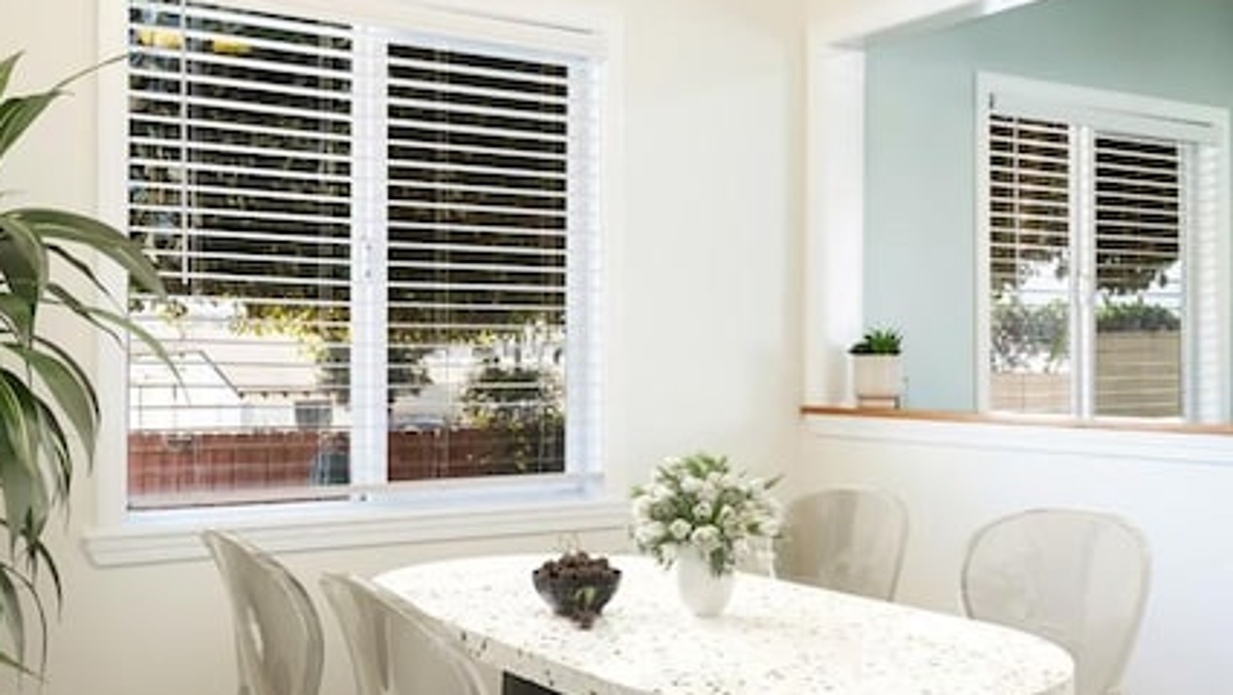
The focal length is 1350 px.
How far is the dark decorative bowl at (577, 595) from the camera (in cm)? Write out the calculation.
Edge pixels: (531, 579), (621, 579)
Actual size ≈ 15.5 cm
Size in the image = 621 − 531 = 90 px
Depth = focal length × actual size / size in the image = 1350 × 15.5 / 90 = 232.5 cm
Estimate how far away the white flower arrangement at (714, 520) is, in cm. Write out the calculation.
Edge pixels: (630, 514), (780, 515)
Actual size ≈ 25.7 cm
Size in the image = √((780 − 630)² + (515 − 514)²) = 150 px
Depth = focal length × actual size / size in the image = 1350 × 25.7 / 150 = 231.3 cm
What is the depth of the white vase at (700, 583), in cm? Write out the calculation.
Edge pixels: (701, 553), (701, 617)
Actual size ≈ 11.3 cm
Size in the image = 617 − 553 = 64 px
Depth = focal length × actual size / size in the image = 1350 × 11.3 / 64 = 238.4 cm
